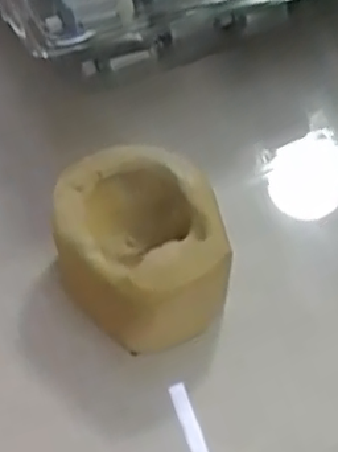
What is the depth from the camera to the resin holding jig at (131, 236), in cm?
29.8
